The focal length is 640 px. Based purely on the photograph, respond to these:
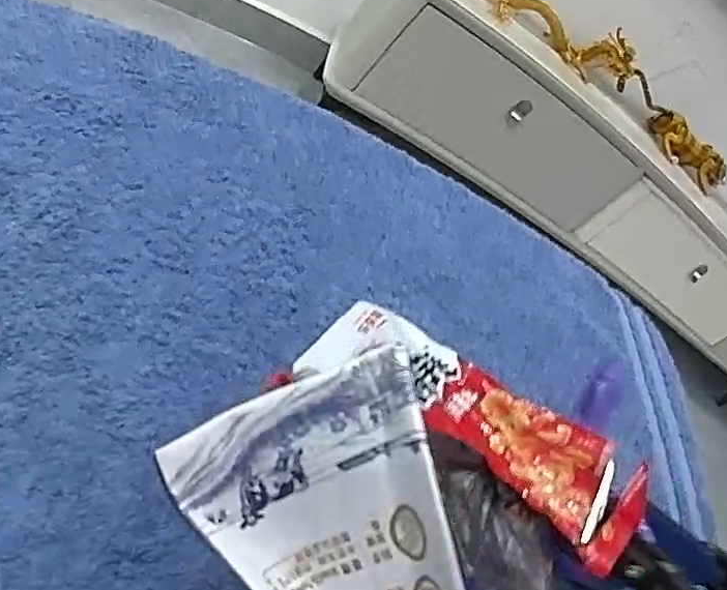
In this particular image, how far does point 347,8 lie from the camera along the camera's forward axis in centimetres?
134.2

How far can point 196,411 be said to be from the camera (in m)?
0.202

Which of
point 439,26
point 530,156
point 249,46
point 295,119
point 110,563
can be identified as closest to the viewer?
point 110,563

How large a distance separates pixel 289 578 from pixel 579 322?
321mm

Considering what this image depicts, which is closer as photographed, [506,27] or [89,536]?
[89,536]

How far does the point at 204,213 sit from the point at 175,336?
2.57 inches

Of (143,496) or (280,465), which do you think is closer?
(280,465)

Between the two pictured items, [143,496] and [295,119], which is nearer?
[143,496]

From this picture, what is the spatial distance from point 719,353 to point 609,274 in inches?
19.44

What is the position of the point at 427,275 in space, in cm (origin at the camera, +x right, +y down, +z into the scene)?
(3.2, -1.0, 32.0)

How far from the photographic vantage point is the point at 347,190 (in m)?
0.326

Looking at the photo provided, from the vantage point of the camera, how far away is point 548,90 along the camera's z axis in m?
1.150

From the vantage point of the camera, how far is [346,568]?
0.355ft

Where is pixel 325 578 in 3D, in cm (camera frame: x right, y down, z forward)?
(-0.7, 5.1, 10.7)

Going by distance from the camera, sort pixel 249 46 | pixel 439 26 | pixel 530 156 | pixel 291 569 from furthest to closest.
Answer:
pixel 249 46 > pixel 530 156 > pixel 439 26 > pixel 291 569

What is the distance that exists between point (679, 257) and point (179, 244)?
1435 mm

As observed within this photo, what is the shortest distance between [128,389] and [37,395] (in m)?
0.031

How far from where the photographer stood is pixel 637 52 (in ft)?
4.375

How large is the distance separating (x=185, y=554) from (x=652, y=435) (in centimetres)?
31.2

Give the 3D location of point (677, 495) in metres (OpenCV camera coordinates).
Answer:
(0.198, 0.117, 0.350)

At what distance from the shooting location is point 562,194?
4.332 feet

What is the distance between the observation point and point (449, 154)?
4.165ft

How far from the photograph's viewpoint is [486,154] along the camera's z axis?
1267 mm
